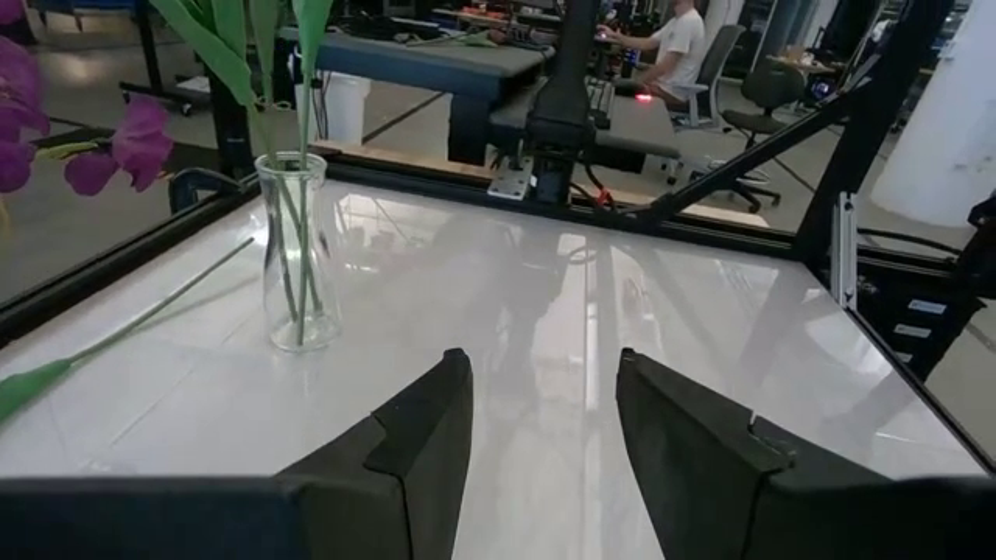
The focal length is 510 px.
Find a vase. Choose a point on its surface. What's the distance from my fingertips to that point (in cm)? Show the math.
Where the fingertips would meet: at (549, 373), depth ≈ 11.0 cm
Vase: at (299, 288), depth ≈ 37.9 cm
Ahead = object depth - fingertip depth = 37.9 - 11.0 = 26.9 cm
Right of the fingertips ≈ -16.3 cm
Down from the fingertips ≈ -1.6 cm
Total distance = √(ahead² + right² + down²) = √(26.9² + (-16.3)² + (-1.6)²) = 31.5 cm
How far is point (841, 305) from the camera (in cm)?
59.1
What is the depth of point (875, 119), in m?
0.588
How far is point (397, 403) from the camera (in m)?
0.079
